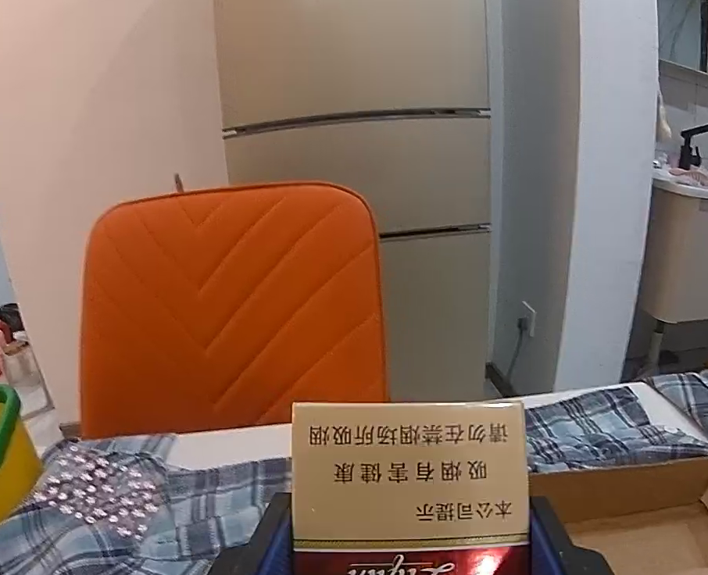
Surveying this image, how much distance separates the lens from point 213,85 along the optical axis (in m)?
1.271

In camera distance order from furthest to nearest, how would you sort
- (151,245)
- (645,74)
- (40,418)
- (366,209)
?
(40,418), (645,74), (151,245), (366,209)

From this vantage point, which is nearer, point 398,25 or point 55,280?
point 398,25

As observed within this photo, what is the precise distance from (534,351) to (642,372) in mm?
689

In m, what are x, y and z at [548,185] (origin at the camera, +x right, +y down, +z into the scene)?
(0.501, -0.286, 1.178)

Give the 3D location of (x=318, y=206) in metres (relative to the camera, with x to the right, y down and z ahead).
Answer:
(-0.031, -0.069, 0.405)

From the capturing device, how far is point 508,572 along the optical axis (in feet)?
0.299

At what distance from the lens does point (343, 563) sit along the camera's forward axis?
9.4cm

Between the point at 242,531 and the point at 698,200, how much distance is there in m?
1.341

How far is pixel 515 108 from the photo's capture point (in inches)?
51.61

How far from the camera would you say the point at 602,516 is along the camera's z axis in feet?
0.766

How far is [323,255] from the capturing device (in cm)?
40.1

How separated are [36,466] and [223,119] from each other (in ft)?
2.382

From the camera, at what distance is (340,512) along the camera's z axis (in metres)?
0.100

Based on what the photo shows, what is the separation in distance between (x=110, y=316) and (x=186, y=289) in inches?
4.19

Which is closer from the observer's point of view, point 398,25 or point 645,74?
point 398,25

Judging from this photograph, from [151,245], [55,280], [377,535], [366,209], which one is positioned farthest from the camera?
[55,280]

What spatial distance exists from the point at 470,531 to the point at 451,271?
931 millimetres

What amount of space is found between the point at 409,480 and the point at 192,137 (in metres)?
1.398

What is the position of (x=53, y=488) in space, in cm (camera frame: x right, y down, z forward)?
(-20.9, 12.2, 25.9)

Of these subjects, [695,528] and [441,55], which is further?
[441,55]

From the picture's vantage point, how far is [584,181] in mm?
1042

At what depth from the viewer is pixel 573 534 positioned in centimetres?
22.7
